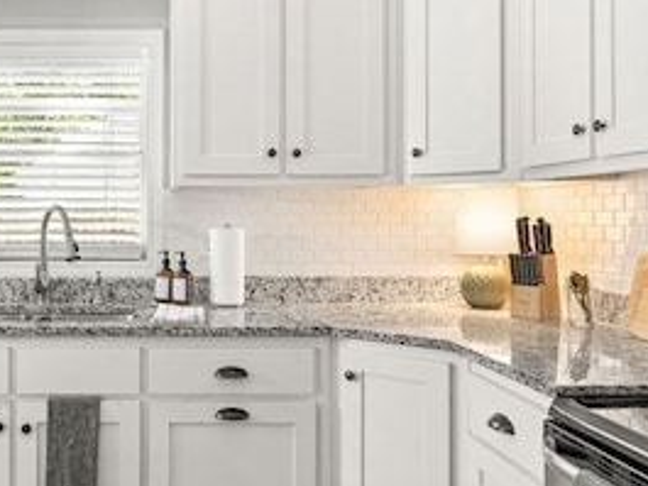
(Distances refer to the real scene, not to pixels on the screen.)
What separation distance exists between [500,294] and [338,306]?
592 millimetres

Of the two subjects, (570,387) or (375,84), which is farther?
(375,84)

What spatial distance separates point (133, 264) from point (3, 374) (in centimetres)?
84

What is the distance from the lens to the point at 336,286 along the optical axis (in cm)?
331

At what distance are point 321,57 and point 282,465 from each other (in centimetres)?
143

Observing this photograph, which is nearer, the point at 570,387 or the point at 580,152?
the point at 570,387

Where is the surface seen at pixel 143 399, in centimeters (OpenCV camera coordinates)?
(-59, 50, 261)

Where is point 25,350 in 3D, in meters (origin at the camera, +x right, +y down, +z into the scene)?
(-0.96, 0.35, 2.55)

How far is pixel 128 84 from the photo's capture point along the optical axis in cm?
328

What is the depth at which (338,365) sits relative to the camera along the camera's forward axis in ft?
8.87

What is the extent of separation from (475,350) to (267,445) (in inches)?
31.5

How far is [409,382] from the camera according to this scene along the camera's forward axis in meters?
2.52

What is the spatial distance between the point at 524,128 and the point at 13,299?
77.8 inches

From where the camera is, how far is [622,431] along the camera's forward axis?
152 centimetres

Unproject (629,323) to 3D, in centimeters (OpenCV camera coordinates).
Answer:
(85, 23, 252)

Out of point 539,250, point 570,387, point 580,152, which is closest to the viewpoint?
point 570,387

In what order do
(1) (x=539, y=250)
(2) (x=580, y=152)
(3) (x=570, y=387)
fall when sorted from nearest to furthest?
(3) (x=570, y=387) < (2) (x=580, y=152) < (1) (x=539, y=250)

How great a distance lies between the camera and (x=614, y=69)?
7.28ft

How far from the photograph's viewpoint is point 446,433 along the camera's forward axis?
244cm

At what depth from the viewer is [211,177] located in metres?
2.98

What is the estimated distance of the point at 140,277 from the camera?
3.25 meters

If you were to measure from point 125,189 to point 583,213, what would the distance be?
1704mm

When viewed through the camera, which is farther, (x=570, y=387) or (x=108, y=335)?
(x=108, y=335)
